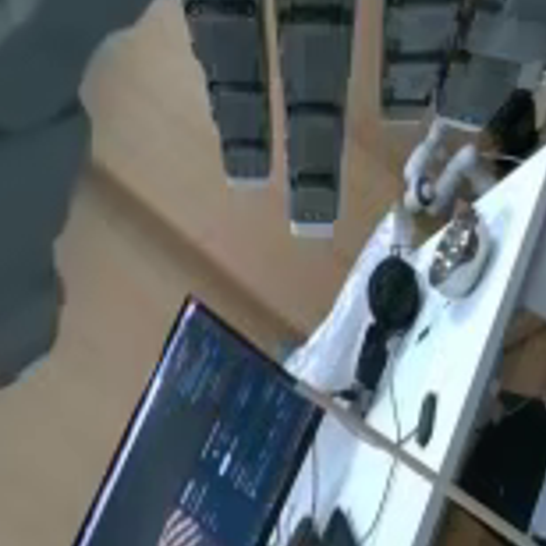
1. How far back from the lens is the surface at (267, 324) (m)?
2.791 m.
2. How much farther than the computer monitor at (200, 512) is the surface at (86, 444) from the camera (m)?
1.706 m.
